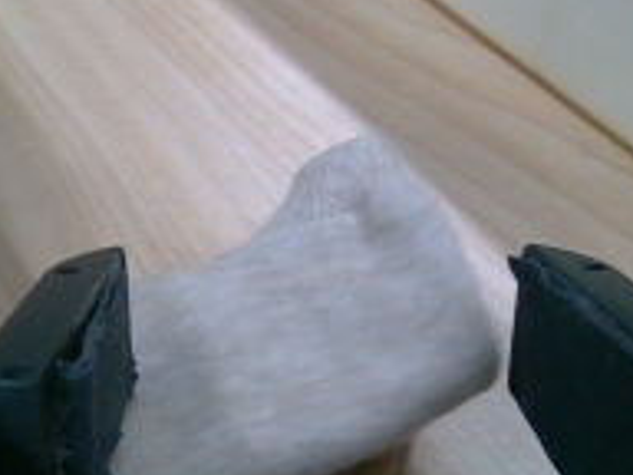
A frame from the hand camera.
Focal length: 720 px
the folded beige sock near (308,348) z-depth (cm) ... 11
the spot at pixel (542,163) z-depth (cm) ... 17
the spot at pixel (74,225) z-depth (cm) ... 16
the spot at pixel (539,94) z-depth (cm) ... 18
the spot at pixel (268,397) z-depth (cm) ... 11
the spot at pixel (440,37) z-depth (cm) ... 19
